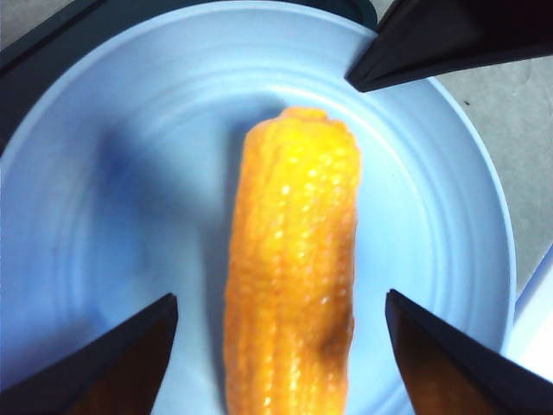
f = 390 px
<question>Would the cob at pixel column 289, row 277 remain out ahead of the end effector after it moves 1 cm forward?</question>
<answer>Yes</answer>
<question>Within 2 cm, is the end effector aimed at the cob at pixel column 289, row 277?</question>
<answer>Yes</answer>
